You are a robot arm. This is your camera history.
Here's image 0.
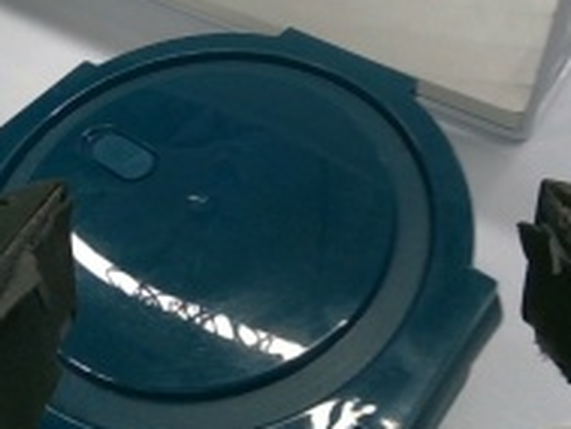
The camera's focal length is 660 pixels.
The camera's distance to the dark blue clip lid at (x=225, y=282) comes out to 17 cm.
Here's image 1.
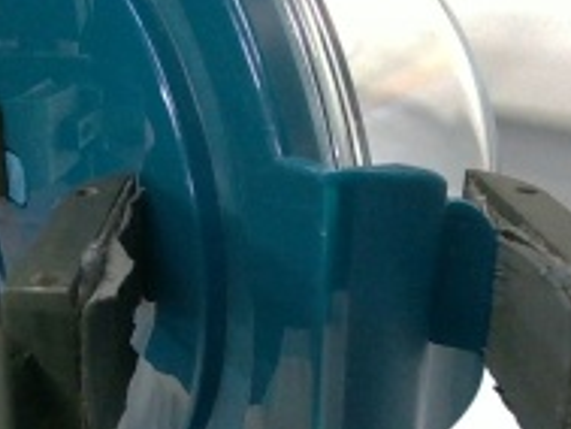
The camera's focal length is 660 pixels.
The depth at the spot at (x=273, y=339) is 8 cm.
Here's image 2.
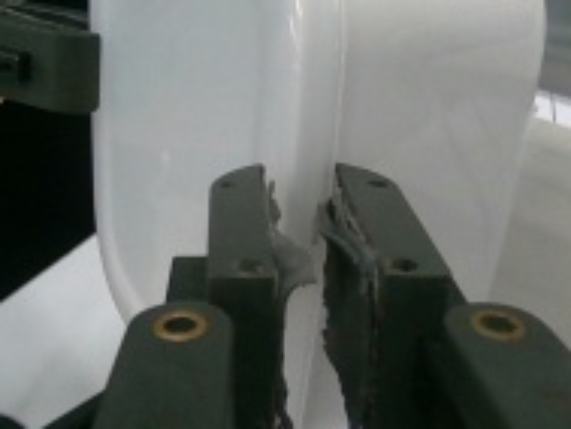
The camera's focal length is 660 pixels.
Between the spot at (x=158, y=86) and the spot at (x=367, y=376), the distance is 12 cm.
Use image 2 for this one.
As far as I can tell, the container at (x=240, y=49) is 14 cm from the camera.
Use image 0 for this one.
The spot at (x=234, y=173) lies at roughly 19 cm from the camera.
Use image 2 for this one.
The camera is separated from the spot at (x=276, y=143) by 12 cm.
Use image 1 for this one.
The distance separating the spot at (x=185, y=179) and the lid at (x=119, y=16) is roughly 3 cm.
